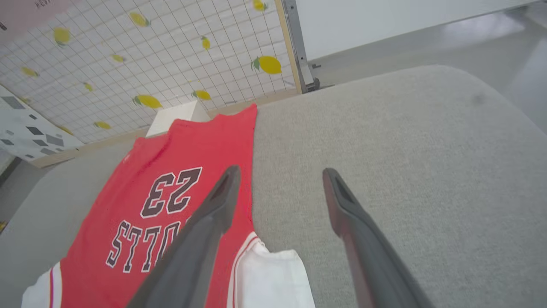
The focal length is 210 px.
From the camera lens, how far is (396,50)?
1029 millimetres

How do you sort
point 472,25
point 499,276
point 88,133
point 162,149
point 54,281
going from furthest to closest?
point 88,133, point 472,25, point 162,149, point 54,281, point 499,276

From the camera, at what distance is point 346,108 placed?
36.9 centimetres

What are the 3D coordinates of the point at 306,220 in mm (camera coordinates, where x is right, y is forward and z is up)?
(40, 260, -84)

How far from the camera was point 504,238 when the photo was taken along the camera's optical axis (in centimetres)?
20.0

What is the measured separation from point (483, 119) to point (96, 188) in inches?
27.23

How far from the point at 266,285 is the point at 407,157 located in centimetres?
23.7

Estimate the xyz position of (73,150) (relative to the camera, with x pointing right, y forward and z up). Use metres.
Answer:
(-1.230, 1.250, 0.013)

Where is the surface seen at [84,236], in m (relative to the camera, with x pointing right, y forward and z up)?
(-0.322, 0.345, -0.144)

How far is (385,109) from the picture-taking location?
1.122ft

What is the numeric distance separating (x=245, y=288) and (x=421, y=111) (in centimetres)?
34.8

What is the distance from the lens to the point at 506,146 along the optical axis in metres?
0.256

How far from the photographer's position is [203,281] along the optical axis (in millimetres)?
65

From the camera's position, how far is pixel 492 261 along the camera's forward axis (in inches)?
7.58

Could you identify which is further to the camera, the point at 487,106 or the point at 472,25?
the point at 472,25

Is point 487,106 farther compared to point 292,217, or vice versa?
point 487,106

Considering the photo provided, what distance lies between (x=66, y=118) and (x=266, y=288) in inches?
54.90

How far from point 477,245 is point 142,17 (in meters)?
1.018

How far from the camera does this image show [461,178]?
0.246 metres

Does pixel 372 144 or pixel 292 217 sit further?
pixel 372 144

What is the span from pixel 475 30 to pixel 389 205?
126.4 cm

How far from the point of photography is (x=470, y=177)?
24.4 centimetres

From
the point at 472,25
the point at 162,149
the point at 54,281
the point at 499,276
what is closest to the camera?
the point at 499,276
